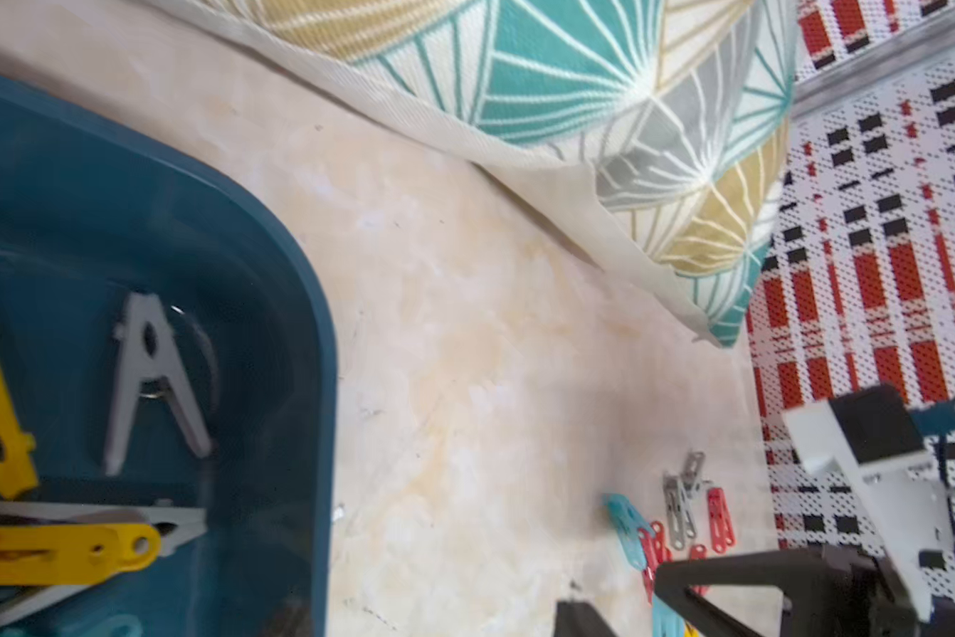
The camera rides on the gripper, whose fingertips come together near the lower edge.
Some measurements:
The distance separating the cushion located at 555,46 from the fingertips is seven inches.
Only counting the approach direction, the box located at 214,231 is forward of the fingertip plane by three inches.
In the photo, the box located at 214,231 is found to the left of the gripper.
